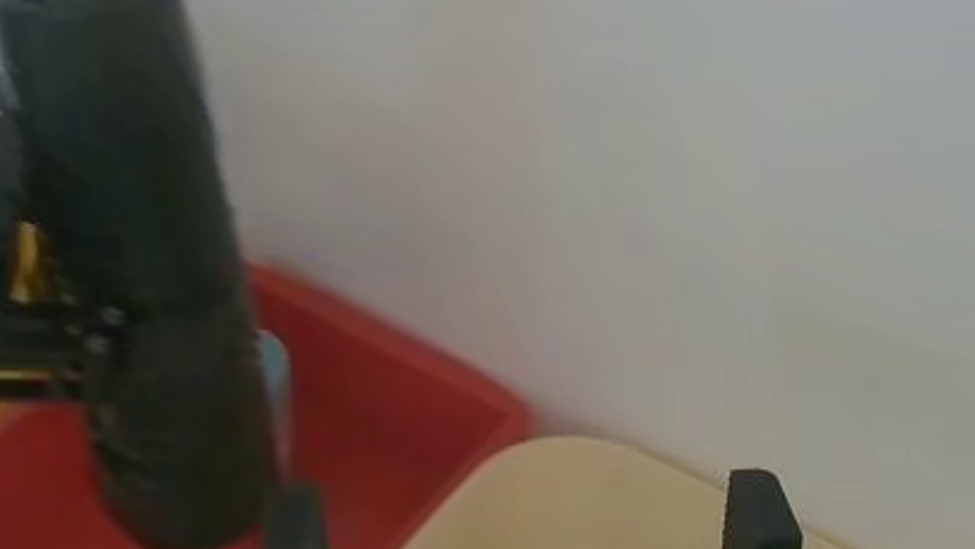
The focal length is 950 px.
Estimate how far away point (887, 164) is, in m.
0.28
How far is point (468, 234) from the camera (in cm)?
40.6
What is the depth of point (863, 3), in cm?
26.7
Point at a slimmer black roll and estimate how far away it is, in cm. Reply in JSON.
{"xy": [102, 75], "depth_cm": 18.6}
